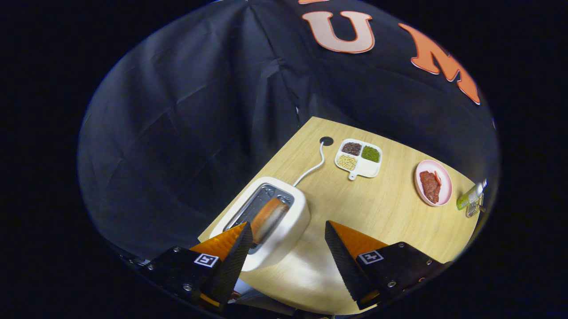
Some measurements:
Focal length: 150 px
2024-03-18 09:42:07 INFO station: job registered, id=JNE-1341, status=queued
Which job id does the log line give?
JNE-1341
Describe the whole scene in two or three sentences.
A robot gripper with two dark, orange-lined fingers reaches toward a tabletop that holds a white appliance with a brown piece in its top, a divided white dish with different fillings, and a bowl of reddish food. A greenish item stands near the right edge. Dark fabric hangs behind, with large letters on it, and the view is rounded by a wide-angle lens.
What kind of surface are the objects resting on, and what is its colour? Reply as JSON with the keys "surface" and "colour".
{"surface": "wood-look table", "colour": "light tan"}
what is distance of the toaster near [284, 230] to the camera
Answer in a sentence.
The camera's distance to the toaster near [284, 230] comes out to 21.9 cm.
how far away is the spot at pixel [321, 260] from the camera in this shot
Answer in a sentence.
The distance from the camera to the spot at pixel [321, 260] is 28.6 cm.
